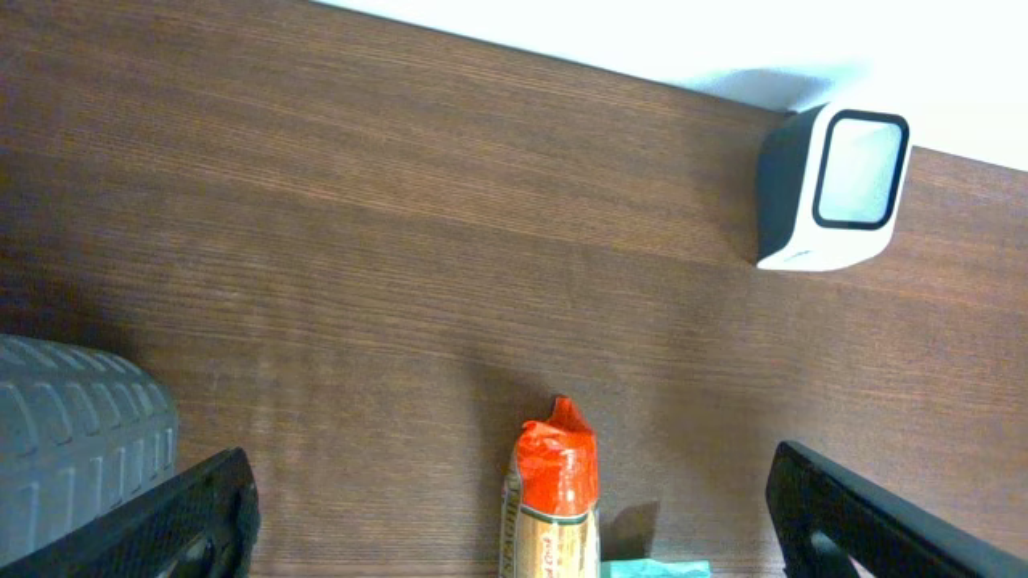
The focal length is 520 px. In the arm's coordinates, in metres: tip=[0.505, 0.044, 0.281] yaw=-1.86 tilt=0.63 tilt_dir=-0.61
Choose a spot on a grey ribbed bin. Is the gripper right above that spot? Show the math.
Grey ribbed bin: pixel (87, 411)
Going straight down, the gripper lands at: (424, 389)
Gap right in the picture ≈ -0.155 m
Gap up in the picture ≈ -0.003 m
Picture right, in the arm's axes = (cos(yaw), sin(yaw)) = (cos(-1.86), sin(-1.86)) = (-0.285, -0.958)
Picture up, in the arm's axes = (-sin(yaw), cos(yaw)) = (0.958, -0.285)
Move = gap right * picture right + gap up * picture up = -0.155 * (-0.285, -0.958) + (-0.003) * (0.958, -0.285) = (0.041, 0.149) m
New position = tip + move = (0.505, 0.044) + (0.041, 0.149) = (0.546, 0.193) m
Length of the move = sqrt(0.041^2 + 0.149^2) = 0.155 m
Lined up (within 0.02 m)? 0.155 >= 0.02, so no
